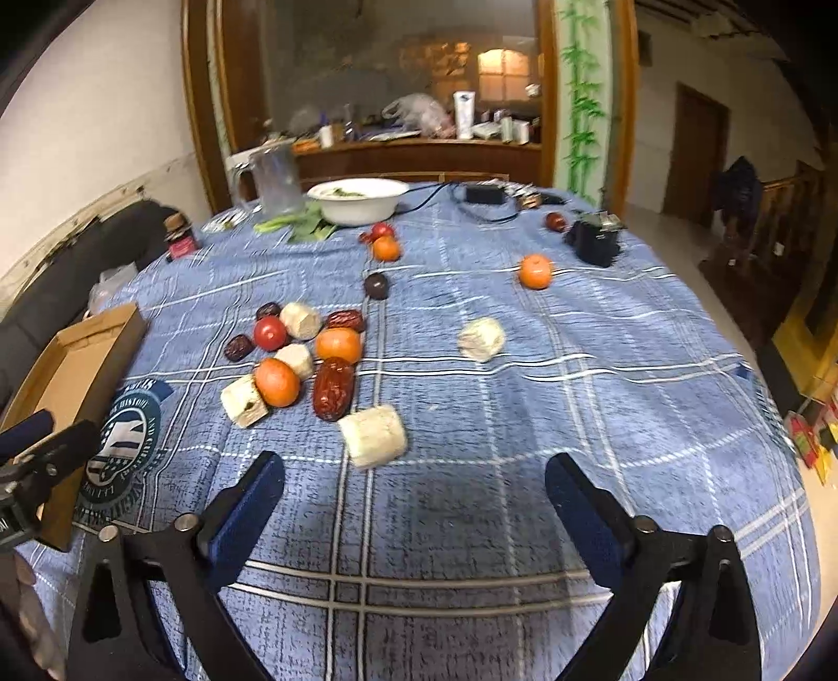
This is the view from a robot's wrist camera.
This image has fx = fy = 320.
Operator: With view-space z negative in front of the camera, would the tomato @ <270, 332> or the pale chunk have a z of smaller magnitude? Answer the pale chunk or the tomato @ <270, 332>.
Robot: The pale chunk
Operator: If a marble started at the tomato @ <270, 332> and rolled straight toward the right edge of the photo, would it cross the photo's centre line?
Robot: Yes
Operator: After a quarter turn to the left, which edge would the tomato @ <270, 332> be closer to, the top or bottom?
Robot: Bottom
